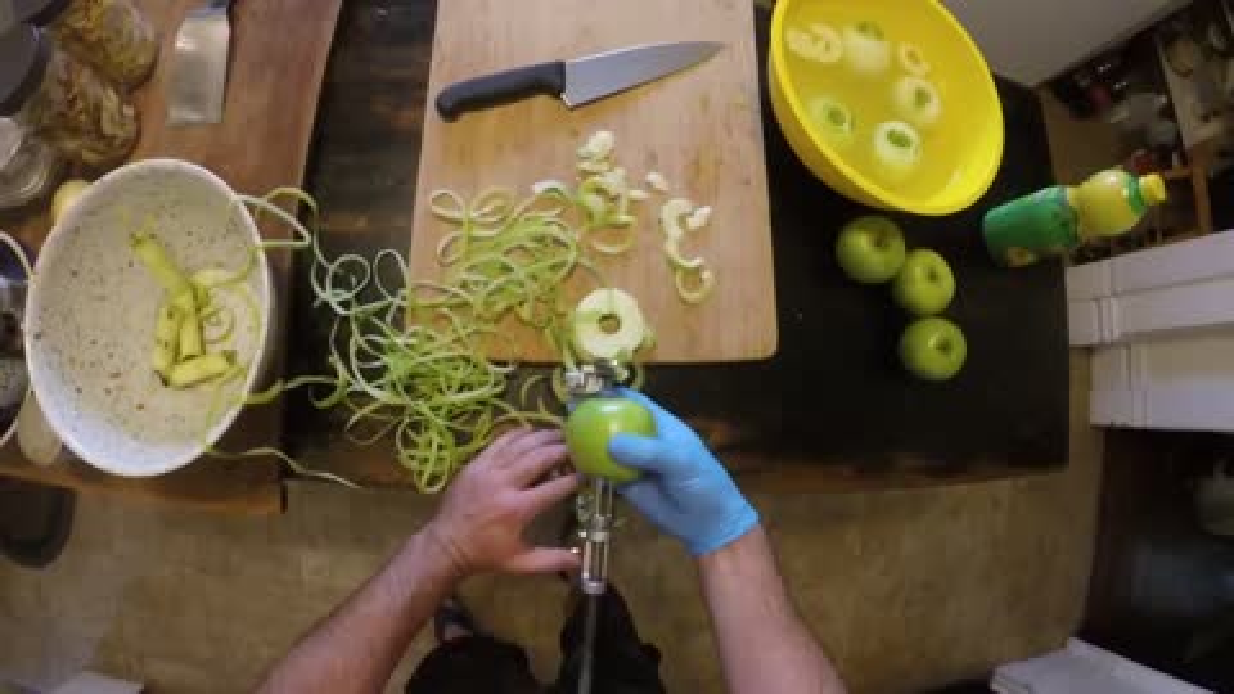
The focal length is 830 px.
The Euclidean distance from the plastic container at pixel (1068, 217) to the chef knife at pixel (574, 78) measures 0.523 metres.
The camera's distance to the sliced apple ring at pixel (610, 327) comes out to 0.766 metres.
The plastic container at pixel (1068, 217) sits 0.853 metres from the camera.
